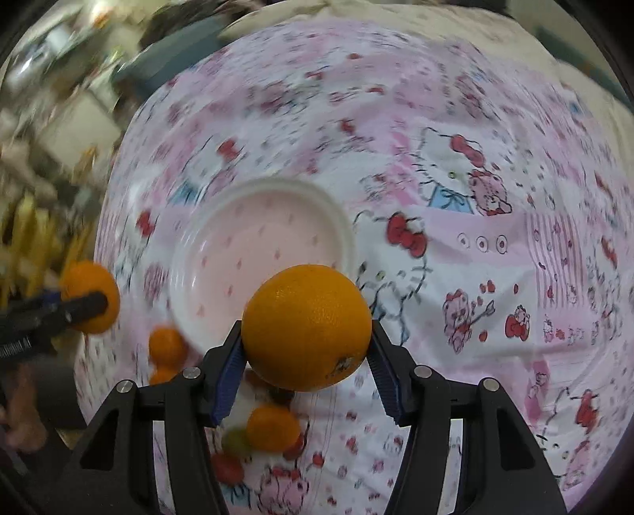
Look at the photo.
I need to know which of the spot at pixel x=290, y=353 and the spot at pixel x=225, y=336 is farther from the camera.

My answer is the spot at pixel x=225, y=336.

Figure out the depth difference between the spot at pixel x=399, y=317 and the closer spot at pixel x=368, y=351
Answer in cm.

Close to 8.8cm.

how far away is the spot at pixel x=235, y=138 from the spot at pixel x=368, y=351
Answer in cm.

My estimate is 34.7cm.

Is the spot at pixel x=235, y=138 farther from the camera than the spot at pixel x=350, y=456? Return a boolean.

True

the depth at the spot at pixel x=405, y=187? Answer in cm.

Depth: 23.6cm.

